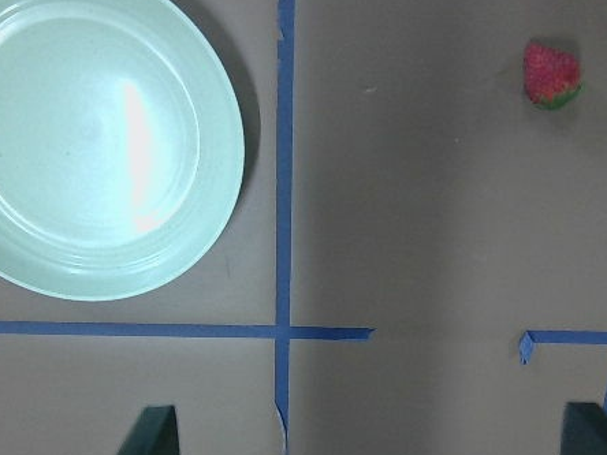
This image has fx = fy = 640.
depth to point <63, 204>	408mm
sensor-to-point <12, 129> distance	394mm
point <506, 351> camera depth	441mm
